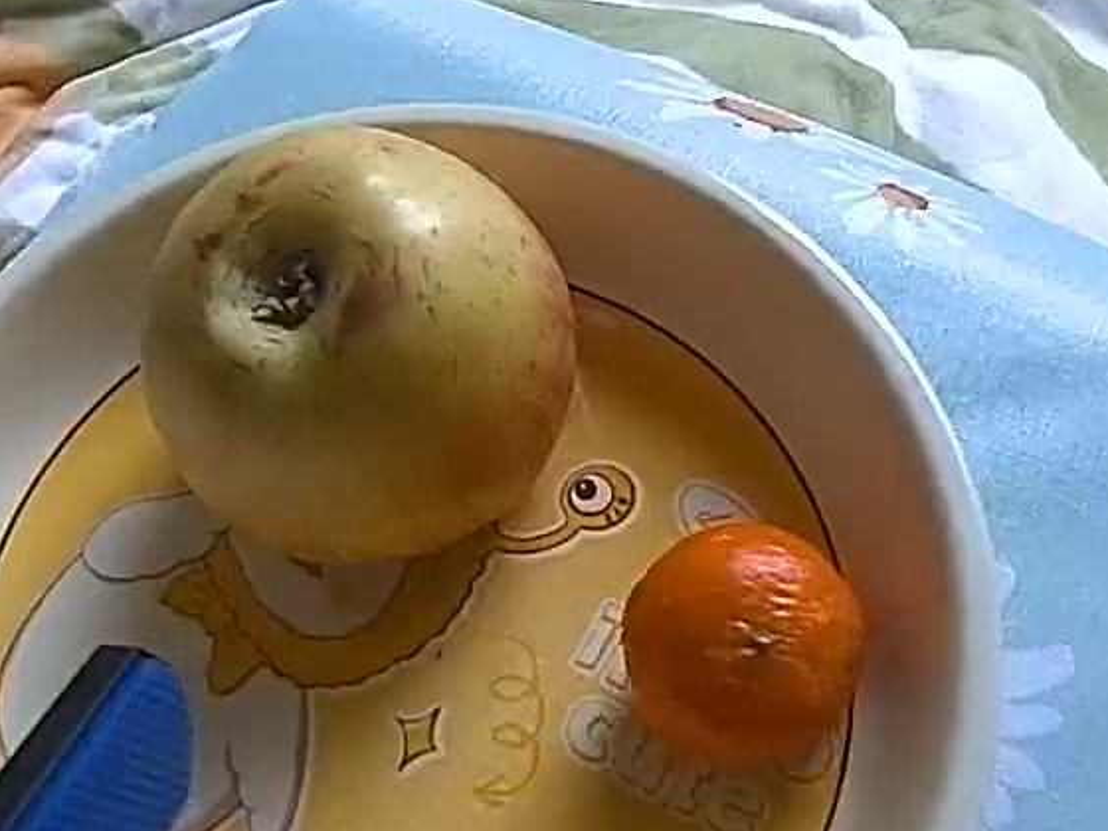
[request] From the camera's perspective, is 'to the right of the mandarin at pixel (742, 642)' a wrong description of where the apple at pixel (357, 341) is? Return JSON.
[reply] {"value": "yes"}
[request] Along a one-metre shelf, which could you line up fewer of, end to end: the mandarin at pixel (742, 642) or the apple at pixel (357, 341)? Return JSON.
[reply] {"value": "the apple"}
[request] If this photo were rotated 180 degrees, would the apple at pixel (357, 341) end up right of centre? Return JSON.
[reply] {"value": "yes"}
[request] For a product photo, which of the mandarin at pixel (742, 642) or the apple at pixel (357, 341) would need the bigger light tent? Return JSON.
[reply] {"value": "the apple"}
